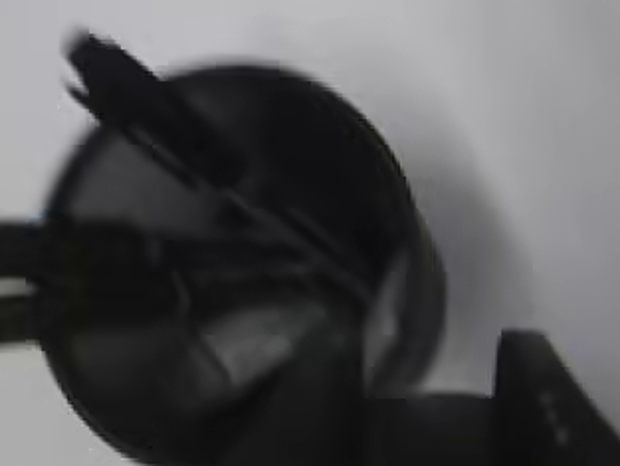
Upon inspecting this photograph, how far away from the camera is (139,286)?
220 mm

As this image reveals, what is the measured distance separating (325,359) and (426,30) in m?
0.210

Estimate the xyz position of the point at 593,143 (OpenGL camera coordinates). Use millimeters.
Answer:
(86, 27, -288)

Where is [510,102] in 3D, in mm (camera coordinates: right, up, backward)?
(62, 40, -294)

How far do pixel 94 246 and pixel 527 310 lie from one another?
134 mm

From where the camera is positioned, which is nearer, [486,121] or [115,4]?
[486,121]

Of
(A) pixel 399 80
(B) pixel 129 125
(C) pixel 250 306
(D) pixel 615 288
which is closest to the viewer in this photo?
(B) pixel 129 125

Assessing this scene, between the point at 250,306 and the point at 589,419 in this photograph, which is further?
the point at 250,306

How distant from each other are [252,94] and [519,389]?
0.122m

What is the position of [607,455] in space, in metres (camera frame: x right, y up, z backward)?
(0.027, -0.020, -0.088)

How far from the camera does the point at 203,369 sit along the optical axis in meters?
0.228

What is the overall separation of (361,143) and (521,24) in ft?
0.384

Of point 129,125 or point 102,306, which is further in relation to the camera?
point 102,306

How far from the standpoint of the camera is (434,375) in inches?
11.42

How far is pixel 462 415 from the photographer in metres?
0.110

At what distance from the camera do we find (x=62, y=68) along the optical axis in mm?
325

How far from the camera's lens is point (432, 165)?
29.7cm

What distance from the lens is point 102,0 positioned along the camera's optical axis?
1.064 ft

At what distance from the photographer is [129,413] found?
0.685 ft

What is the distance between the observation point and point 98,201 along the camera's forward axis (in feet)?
0.716

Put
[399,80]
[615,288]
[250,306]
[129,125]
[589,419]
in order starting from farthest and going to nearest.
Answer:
[399,80] → [615,288] → [250,306] → [129,125] → [589,419]

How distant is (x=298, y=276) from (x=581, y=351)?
3.65 inches
